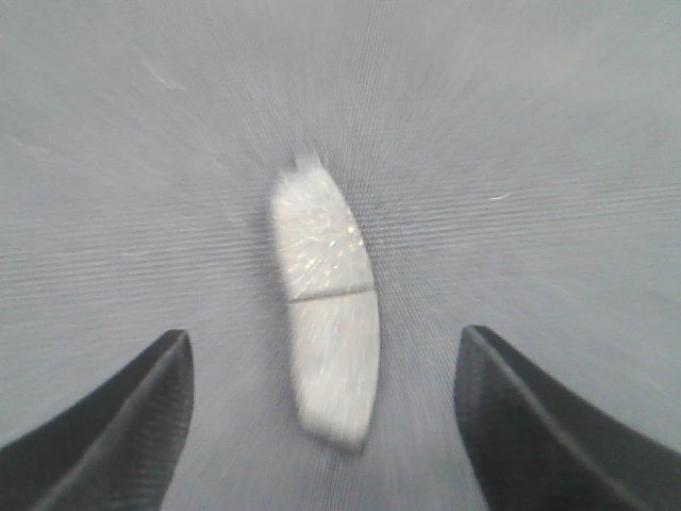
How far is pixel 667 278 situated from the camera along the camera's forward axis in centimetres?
23.2

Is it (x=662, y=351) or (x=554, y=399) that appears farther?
(x=662, y=351)

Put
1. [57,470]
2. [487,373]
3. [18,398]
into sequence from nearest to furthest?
[57,470] → [487,373] → [18,398]

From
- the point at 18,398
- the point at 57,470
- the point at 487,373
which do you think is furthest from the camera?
the point at 18,398

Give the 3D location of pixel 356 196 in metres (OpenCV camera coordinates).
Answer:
(0.013, -0.016, 0.230)

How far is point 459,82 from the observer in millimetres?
244

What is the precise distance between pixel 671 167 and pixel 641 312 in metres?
0.068

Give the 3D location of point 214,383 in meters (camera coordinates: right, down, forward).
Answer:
(-0.046, 0.062, 0.215)

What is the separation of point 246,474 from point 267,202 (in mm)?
110

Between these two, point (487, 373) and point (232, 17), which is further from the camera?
point (232, 17)

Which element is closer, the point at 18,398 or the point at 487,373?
the point at 487,373

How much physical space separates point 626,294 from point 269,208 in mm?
160

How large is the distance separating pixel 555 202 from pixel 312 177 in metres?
0.111

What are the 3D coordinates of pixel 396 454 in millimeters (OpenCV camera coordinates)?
(28, 91, 217)

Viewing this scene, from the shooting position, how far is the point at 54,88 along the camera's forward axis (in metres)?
0.232

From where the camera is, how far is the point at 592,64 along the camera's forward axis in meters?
0.247

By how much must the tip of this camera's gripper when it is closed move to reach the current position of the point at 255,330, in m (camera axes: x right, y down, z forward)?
(-0.030, 0.011, 0.099)

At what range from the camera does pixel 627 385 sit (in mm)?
224

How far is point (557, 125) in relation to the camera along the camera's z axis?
243 millimetres

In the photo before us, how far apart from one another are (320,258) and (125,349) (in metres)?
0.088

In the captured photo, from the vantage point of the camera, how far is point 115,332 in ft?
0.710

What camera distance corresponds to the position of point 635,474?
0.212 feet

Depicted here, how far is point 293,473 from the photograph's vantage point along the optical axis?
21.2cm

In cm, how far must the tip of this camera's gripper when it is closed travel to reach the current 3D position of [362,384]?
10.1

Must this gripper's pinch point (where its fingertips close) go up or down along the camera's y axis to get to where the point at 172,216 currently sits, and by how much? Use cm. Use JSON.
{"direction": "up", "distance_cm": 3.7}

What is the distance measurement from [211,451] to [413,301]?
103 millimetres

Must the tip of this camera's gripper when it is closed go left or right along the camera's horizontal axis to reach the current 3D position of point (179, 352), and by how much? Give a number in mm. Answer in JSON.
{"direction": "left", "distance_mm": 29}
